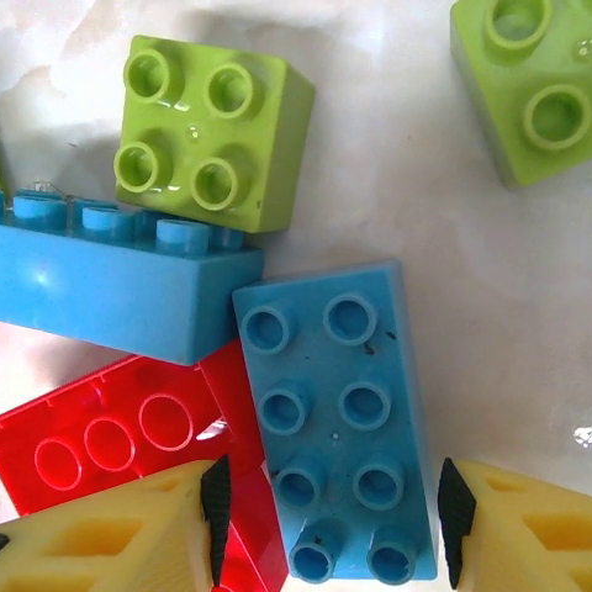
1. Listing them left to right as the camera sees them, which should I name first, the blue lego at [326, 338] or the square lime green brick at [216, 117]?
The square lime green brick
2. If the photo were rotated 90 degrees counterclockwise, would the square lime green brick at [216, 117] appear below or above the blue lego at [326, 338]?
Below
